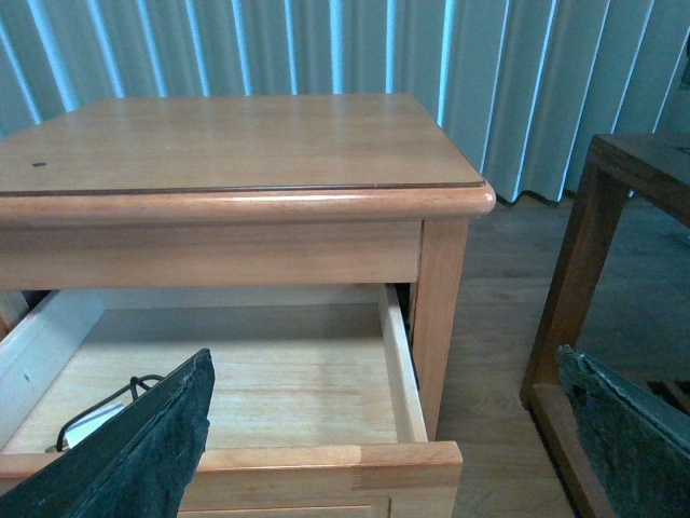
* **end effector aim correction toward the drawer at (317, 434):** left: 3.3 centimeters / down: 24.4 centimeters
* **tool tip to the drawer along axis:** 17.2 centimeters
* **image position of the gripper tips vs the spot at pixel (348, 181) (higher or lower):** lower
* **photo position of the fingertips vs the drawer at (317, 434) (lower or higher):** higher
